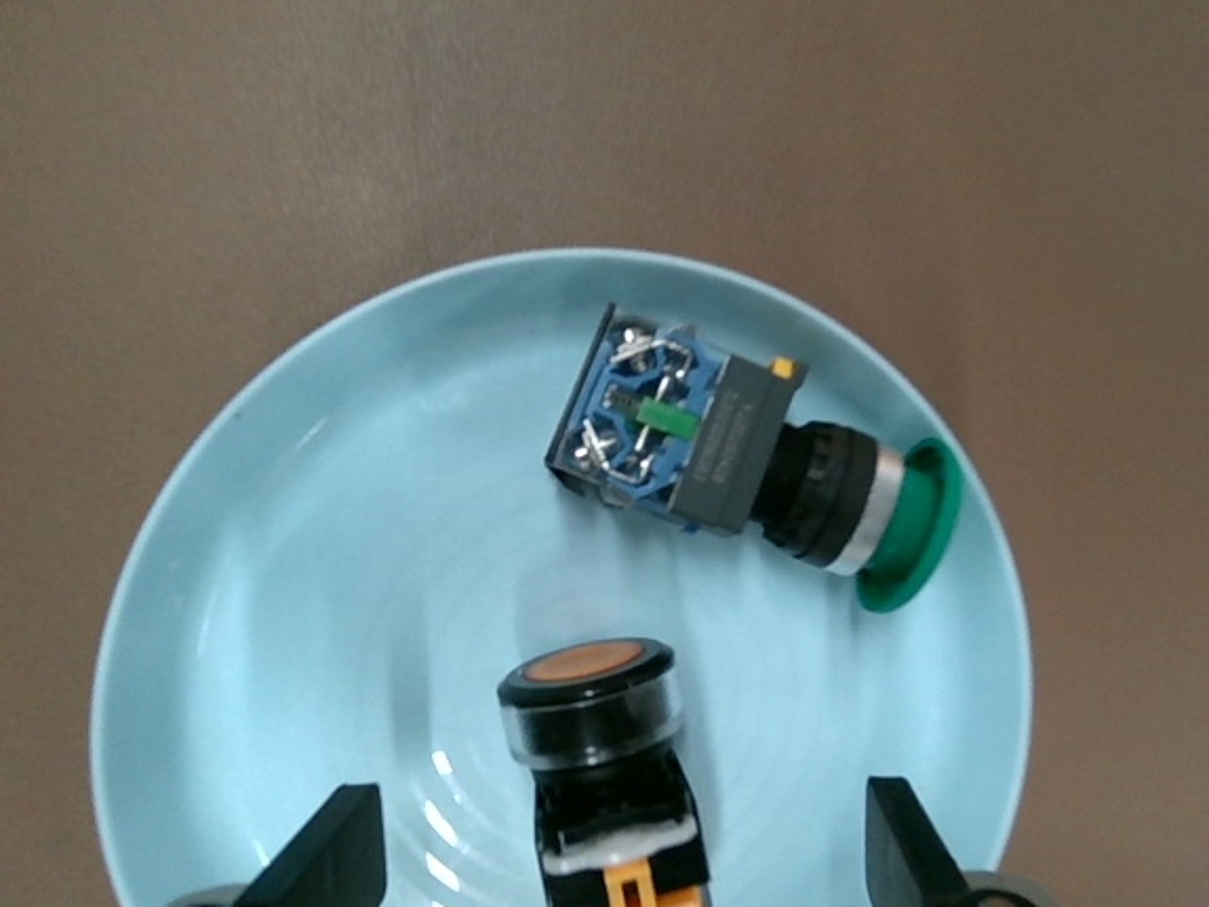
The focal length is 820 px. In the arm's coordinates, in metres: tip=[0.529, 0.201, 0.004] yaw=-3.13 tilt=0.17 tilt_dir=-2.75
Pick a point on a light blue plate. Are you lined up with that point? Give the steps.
Light blue plate: at (363, 543)
Going straight down, the gripper lands at: (629, 797)
Offset right in the picture ≈ -0.052 m
Offset up in the picture ≈ 0.053 m
Picture right, in the arm's axes = (cos(yaw), sin(yaw)) = (cos(-3.13), sin(-3.13)) = (-1.000, -0.012)
Picture up, in the arm's axes = (-sin(yaw), cos(yaw)) = (0.012, -1.000)
Move = offset right × picture right + offset up × picture up = -0.052 × (-1.000, -0.012) + 0.053 × (0.012, -1.000) = (0.053, -0.052) m
New position = tip + move = (0.529, 0.201) + (0.053, -0.052) = (0.582, 0.149) m
Distance to move = √(0.053² + (-0.052)²) = 0.074 m
Lined up (within 0.02 m)? 0.074 ≥ 0.02, so no
